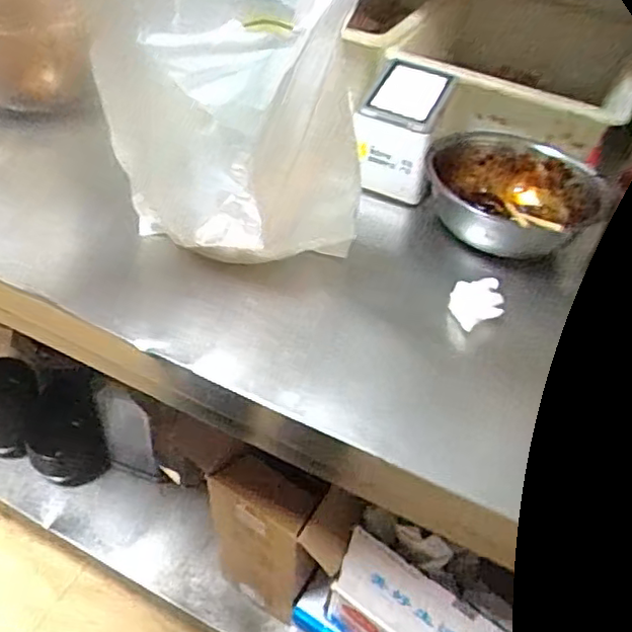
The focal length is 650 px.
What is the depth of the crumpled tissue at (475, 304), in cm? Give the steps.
Edges: (447, 304), (503, 304)
True span ≈ 5.0 cm
Apparent span = 503 - 447 = 56 px
Distance = focal length × true span / apparent span = 650 × 5.0 / 56 = 58.0 cm
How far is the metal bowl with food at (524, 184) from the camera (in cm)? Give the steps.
Edges: (426, 160), (609, 206)
True span ≈ 19.8 cm
Apparent span = √((609 - 426)² + (206 - 160)²) = 189 px
Distance = focal length × true span / apparent span = 650 × 19.8 / 189 = 68.1 cm
